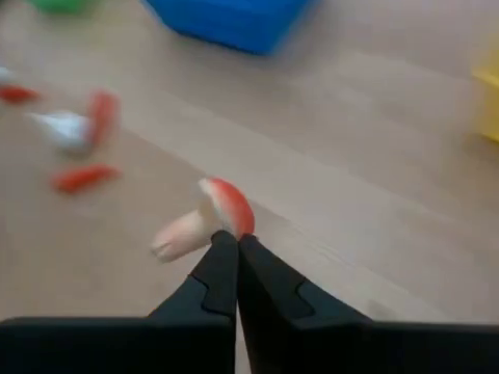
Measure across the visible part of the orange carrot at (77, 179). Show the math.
Actual size ≈ 5.0 cm
Endpoints: (55, 188), (110, 167)
Size in the image = √((110 - 55)² + (188 - 167)²) = 59 px
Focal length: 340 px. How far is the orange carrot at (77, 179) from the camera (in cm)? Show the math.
Distance = focal length × actual size / size in the image = 340 × 5.0 / 59 = 28.8 cm
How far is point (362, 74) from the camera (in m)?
0.244
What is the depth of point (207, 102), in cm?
28.5
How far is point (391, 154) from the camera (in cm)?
21.1
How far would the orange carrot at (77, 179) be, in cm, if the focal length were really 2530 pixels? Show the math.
Distance = focal length × actual size / size in the image = 2530 × 5.0 / 59 = 214.4 cm
